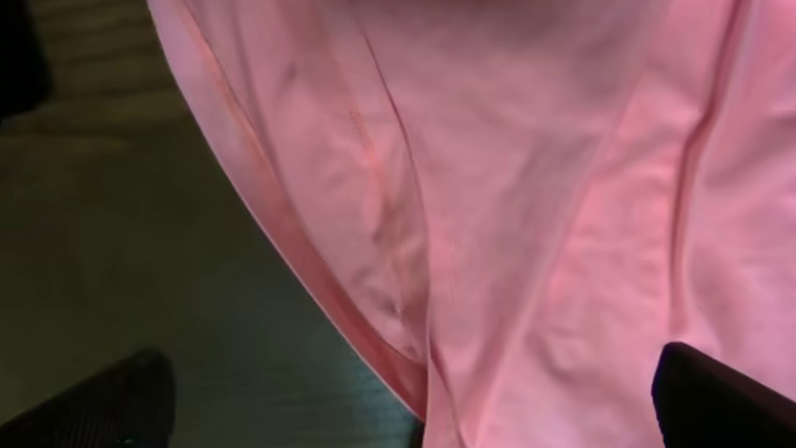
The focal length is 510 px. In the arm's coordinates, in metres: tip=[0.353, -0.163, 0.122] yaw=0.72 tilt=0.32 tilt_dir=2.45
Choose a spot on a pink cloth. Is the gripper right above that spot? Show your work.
Pink cloth: at (546, 108)
Spot straight below the gripper: (417, 226)
Error right in the picture ≈ 0.053 m
Error up in the picture ≈ 0.052 m
Picture right, in the arm's axes = (cos(yaw), sin(yaw)) = (cos(0.72), sin(0.72)) = (0.752, 0.659)
Picture up, in the arm's axes = (-sin(yaw), cos(yaw)) = (-0.659, 0.752)
Move = error right * picture right + error up * picture up = 0.053 * (0.752, 0.659) + 0.052 * (-0.659, 0.752) = (0.006, 0.074) m
New position = tip + move = (0.353, -0.163) + (0.006, 0.074) = (0.359, -0.089) m
Length of the move = sqrt(0.006^2 + 0.074^2) = 0.074 m
Lined up (within 0.02 m)? 0.074 >= 0.02, so no
